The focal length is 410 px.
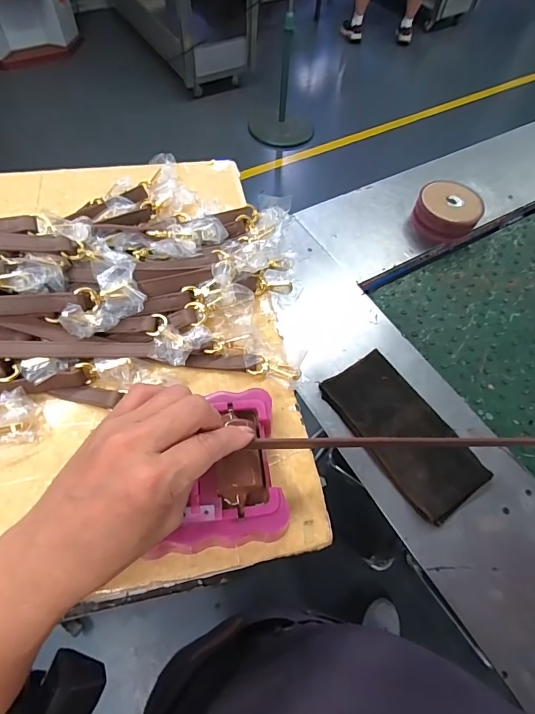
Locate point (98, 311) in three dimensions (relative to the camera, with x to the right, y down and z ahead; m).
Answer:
(-0.145, -0.039, 0.348)

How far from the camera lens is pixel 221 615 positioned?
3.861ft

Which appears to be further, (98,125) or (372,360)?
(98,125)

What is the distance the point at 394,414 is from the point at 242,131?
7.523ft

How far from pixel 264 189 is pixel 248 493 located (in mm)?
2172

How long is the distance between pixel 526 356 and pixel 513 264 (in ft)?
0.702

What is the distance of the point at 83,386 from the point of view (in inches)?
13.66

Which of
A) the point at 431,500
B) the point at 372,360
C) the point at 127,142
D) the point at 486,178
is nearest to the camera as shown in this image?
the point at 431,500

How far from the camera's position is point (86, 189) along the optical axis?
0.490 meters

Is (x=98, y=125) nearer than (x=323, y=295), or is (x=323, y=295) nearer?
(x=323, y=295)

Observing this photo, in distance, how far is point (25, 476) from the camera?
1.014 feet

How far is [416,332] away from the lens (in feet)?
2.305

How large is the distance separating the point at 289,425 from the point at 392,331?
15.33 inches

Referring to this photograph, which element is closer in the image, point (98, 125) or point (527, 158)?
point (527, 158)

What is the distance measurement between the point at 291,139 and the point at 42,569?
2.591 metres

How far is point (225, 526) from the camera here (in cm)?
26.9

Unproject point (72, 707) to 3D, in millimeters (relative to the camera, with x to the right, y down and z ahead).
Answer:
(-110, 198, 230)

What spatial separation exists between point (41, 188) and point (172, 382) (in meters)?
0.322

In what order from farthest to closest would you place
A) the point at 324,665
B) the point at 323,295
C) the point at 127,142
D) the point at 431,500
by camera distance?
the point at 127,142, the point at 323,295, the point at 431,500, the point at 324,665

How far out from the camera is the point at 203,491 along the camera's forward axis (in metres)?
0.277

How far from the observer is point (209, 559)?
286 millimetres

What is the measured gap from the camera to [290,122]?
246.8cm

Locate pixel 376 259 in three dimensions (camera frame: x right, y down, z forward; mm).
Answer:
(202, -181, 753)
